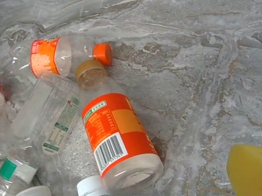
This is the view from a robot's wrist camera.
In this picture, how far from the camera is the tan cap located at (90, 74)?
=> 12.4 inches
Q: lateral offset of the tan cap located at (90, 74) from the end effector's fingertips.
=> Left by 0.6 inches
